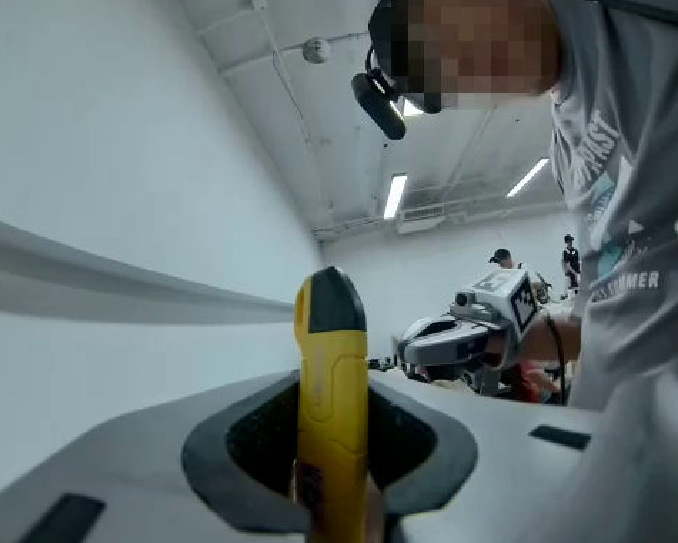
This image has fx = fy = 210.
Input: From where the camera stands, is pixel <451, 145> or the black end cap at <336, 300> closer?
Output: the black end cap at <336, 300>
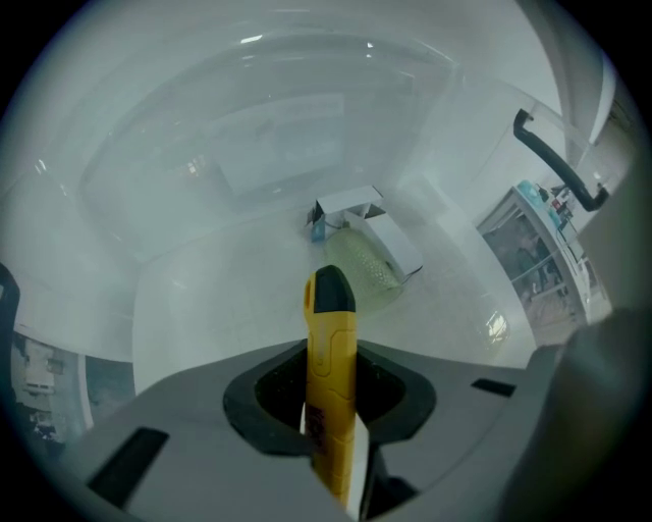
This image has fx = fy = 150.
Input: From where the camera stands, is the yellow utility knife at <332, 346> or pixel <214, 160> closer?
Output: the yellow utility knife at <332, 346>
